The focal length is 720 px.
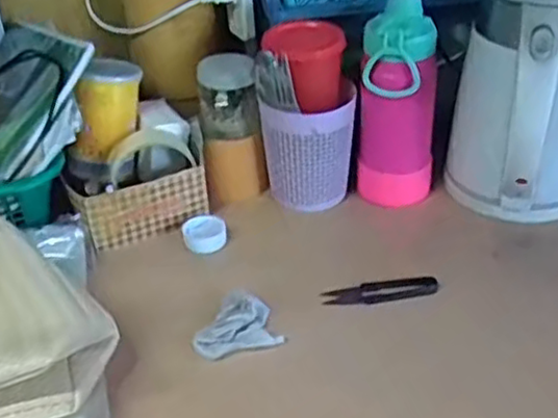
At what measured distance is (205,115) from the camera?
749mm

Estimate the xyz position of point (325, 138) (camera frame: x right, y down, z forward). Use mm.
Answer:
(46, -69, 714)

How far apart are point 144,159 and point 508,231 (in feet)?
1.242

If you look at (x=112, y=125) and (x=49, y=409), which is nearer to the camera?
(x=49, y=409)

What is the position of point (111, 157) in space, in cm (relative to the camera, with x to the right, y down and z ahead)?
(-17.2, -5.3, 74.9)

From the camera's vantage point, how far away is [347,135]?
742mm

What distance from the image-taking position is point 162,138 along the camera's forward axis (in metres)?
0.737

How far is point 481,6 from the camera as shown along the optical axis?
706 mm

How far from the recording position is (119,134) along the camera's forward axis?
74.1 cm

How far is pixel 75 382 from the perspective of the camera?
1.701 ft

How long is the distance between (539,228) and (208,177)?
0.340 metres

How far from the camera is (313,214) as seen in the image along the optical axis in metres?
0.767

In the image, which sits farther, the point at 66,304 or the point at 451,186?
the point at 451,186

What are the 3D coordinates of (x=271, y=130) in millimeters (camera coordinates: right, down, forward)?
(-8, -78, 722)

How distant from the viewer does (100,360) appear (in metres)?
0.535

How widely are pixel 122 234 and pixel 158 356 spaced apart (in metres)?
0.168

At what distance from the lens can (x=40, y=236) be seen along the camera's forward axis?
2.254 feet

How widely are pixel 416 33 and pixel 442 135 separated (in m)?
0.165

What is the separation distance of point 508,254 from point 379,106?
0.190 m

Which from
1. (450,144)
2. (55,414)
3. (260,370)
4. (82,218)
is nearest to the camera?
(55,414)

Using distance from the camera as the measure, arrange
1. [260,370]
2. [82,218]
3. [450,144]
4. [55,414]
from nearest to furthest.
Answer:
[55,414] → [260,370] → [82,218] → [450,144]

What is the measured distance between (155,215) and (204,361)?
0.195 meters
